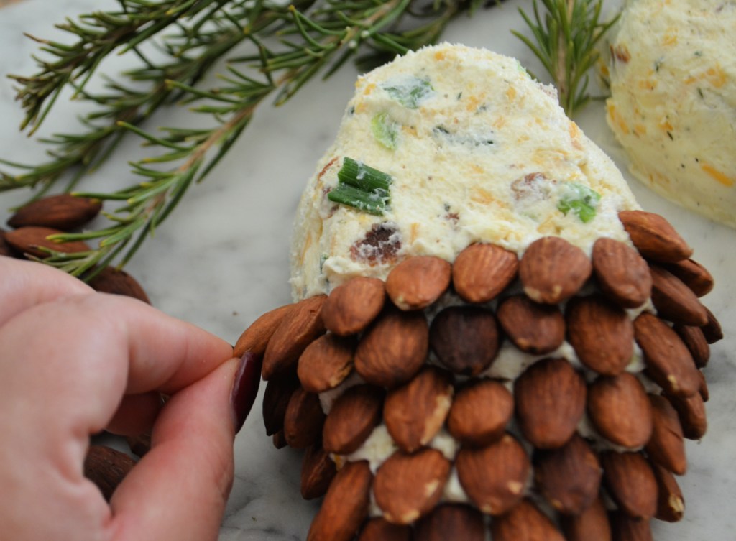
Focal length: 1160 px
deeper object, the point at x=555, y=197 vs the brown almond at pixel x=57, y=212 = brown almond at pixel x=57, y=212
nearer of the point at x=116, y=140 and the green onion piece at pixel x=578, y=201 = green onion piece at pixel x=578, y=201
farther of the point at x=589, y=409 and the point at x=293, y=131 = point at x=293, y=131
